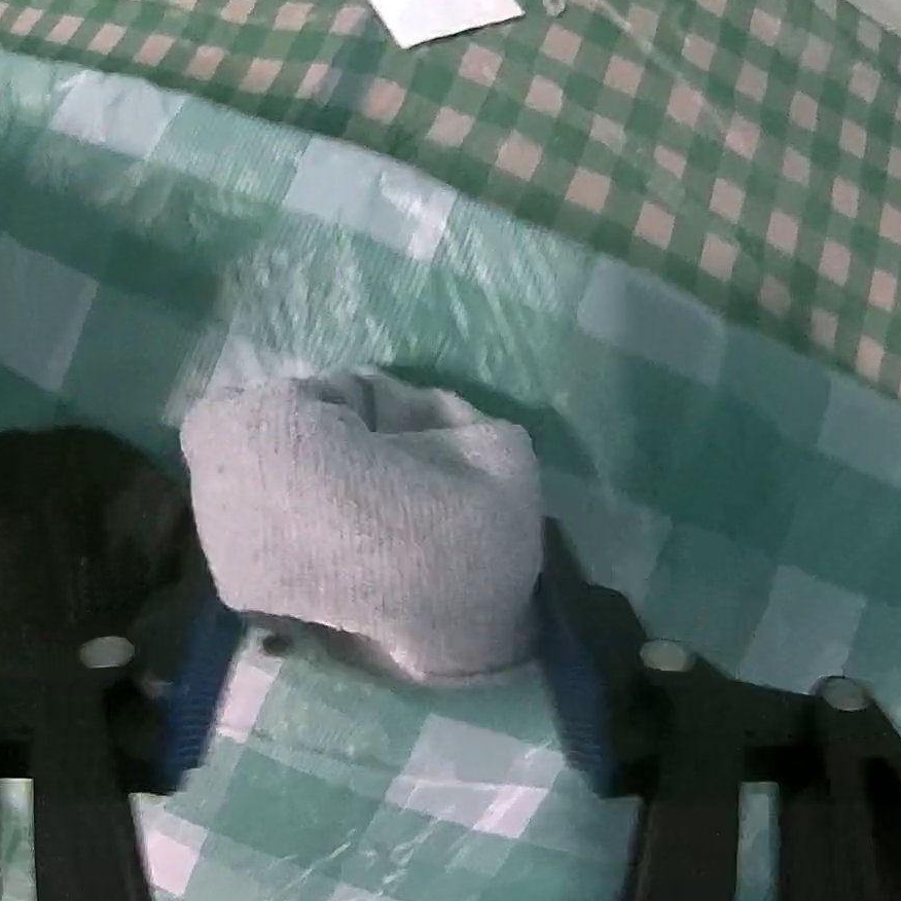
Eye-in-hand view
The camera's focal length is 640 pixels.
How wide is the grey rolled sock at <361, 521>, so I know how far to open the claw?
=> 57 millimetres wide.
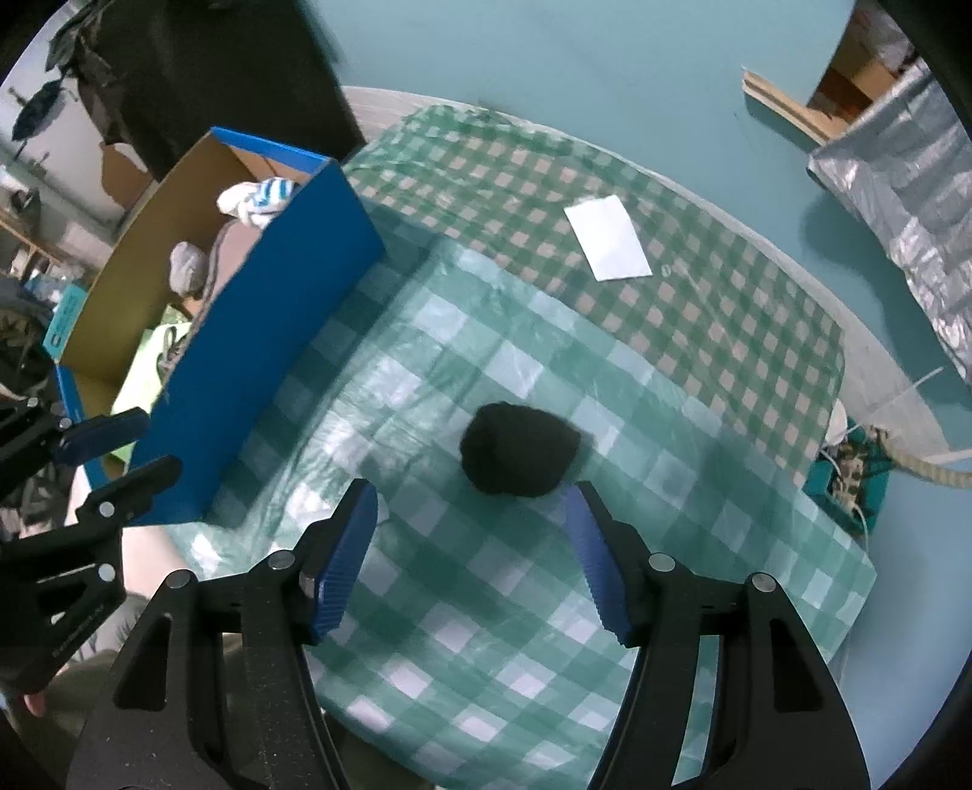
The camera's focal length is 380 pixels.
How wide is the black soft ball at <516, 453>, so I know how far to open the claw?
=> 72 millimetres wide.
